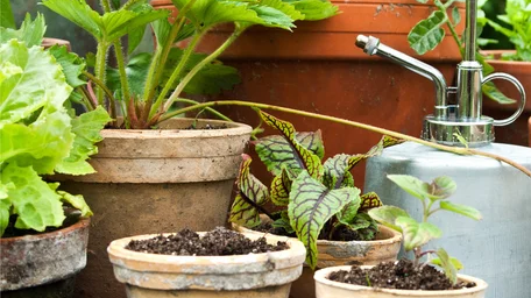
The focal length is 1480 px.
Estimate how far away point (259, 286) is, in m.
0.813
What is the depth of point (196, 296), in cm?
80.7
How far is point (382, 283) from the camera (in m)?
0.817
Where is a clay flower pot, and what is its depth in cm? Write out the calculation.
Location: (337, 69)
Endpoints: (153, 4), (453, 71)
Apparent size = sqrt((453 - 153)^2 + (71 - 4)^2) = 307 px
True size: about 21.6 cm
Depth = focal length * true size / apparent size = 1480 * 21.6 / 307 = 104.1 cm
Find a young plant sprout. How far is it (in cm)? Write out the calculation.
Location: (425, 227)
Endpoints: (404, 175), (454, 284)
Apparent size = sqrt((454 - 404)^2 + (284 - 175)^2) = 120 px
True size: about 6.6 cm
Depth = focal length * true size / apparent size = 1480 * 6.6 / 120 = 81.4 cm
